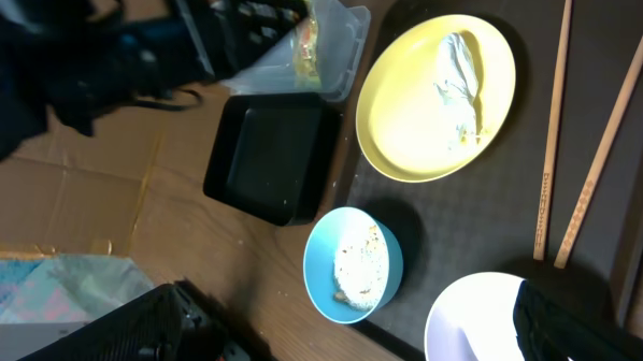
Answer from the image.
Direction to move the gripper sideways, toward the black tray seen at 459,218: right.
To place the bowl seen at 347,222 at the black tray seen at 459,218, the robot would have to move it horizontally to the right in the image.
